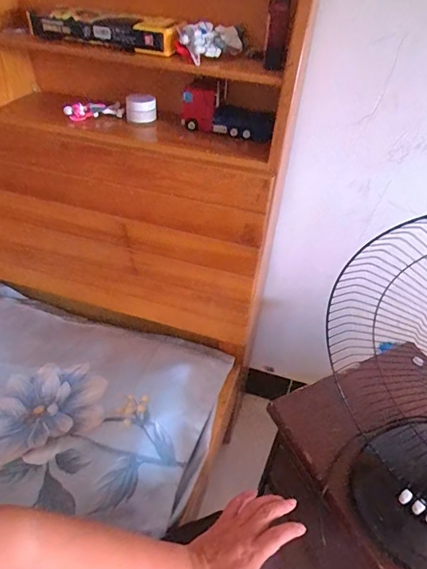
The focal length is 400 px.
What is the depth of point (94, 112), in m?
0.730
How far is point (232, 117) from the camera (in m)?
0.651
